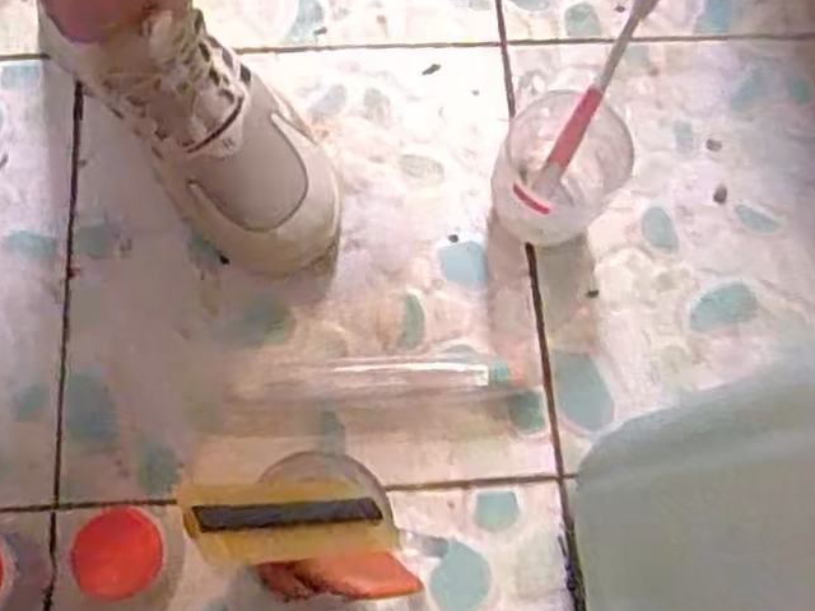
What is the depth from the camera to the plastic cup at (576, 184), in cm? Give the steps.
Edge pixels: (562, 89), (562, 245)
Physical span across the view ≈ 9.8 cm
Apparent span = 245 - 89 = 156 px
Focal length ≈ 900 px
Distance = focal length × physical span / apparent span = 900 × 9.8 / 156 = 56.5 cm
